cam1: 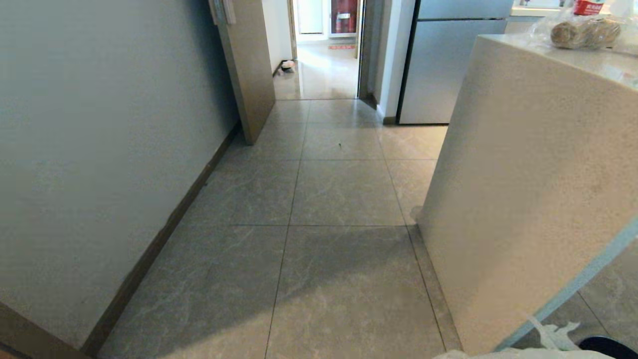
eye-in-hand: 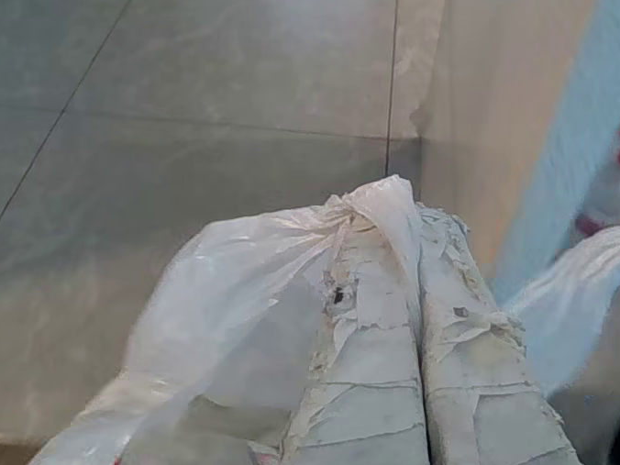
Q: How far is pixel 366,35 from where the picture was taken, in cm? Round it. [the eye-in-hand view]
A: 132 cm
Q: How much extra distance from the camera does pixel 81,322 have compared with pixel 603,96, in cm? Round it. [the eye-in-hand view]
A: 55 cm
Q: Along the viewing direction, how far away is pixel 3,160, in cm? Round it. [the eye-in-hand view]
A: 106 cm
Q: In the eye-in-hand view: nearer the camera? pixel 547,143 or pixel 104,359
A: Pixel 547,143
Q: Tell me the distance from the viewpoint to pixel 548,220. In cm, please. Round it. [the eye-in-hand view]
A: 37 cm
